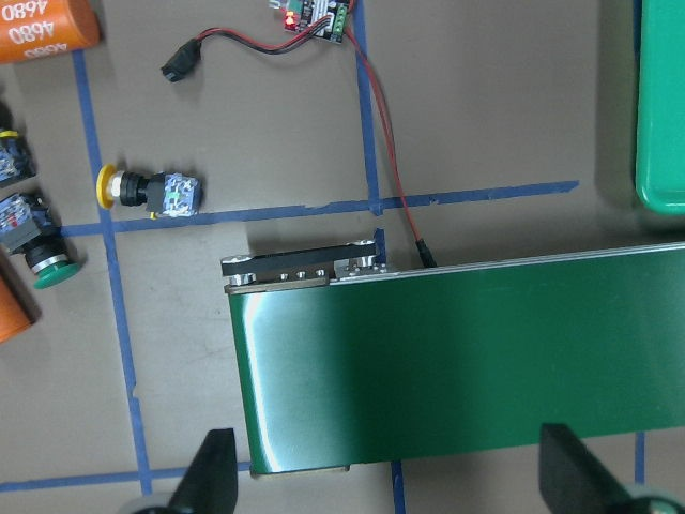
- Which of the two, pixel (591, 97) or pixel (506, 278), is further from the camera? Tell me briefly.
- Of pixel (591, 97) and pixel (506, 278), the one sitting further away is pixel (591, 97).
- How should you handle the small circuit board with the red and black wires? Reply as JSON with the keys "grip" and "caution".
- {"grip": "hold it gently by the edges of the board", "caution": "avoid pulling on the wires or pressing on the components"}
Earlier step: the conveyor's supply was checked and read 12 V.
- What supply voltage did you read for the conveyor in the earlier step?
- The conveyor's supply read 12 V.
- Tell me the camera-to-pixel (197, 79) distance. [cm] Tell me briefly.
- Measured from the camera, pixel (197, 79) is 44.1 centimetres away.
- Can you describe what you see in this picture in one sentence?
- A small conveyor with a green belt sits on a grey surface marked with blue tape, surrounded by push buttons, orange cylinders, a wired circuit board and part of a green tray.
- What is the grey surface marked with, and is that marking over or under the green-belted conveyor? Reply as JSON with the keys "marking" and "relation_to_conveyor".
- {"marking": "blue tape lines", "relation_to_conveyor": "under"}
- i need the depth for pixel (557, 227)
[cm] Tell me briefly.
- From the viewpoint of this photo, pixel (557, 227) is 46.3 centimetres away.
